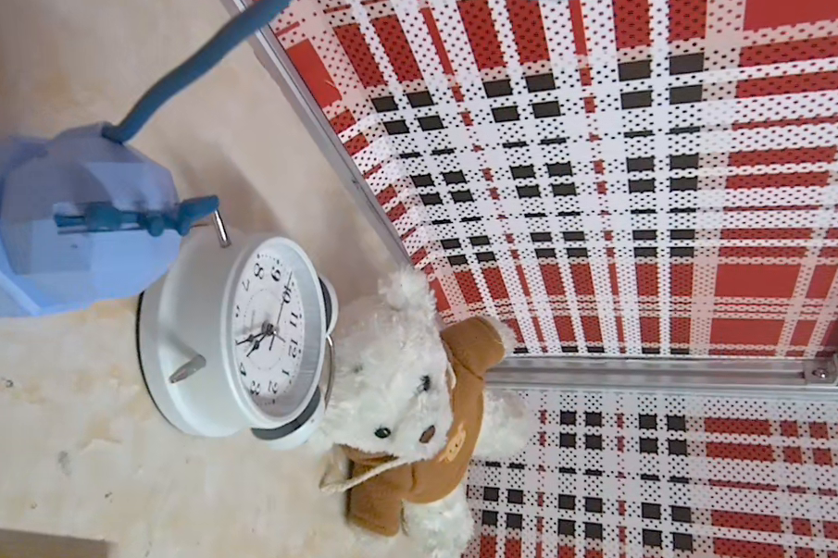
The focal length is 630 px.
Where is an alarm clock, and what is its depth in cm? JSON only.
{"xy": [237, 316], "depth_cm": 32.7}
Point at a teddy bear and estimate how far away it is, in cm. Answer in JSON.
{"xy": [416, 416], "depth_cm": 44.2}
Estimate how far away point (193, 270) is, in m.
0.321
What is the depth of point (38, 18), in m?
0.275
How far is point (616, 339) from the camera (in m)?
0.822
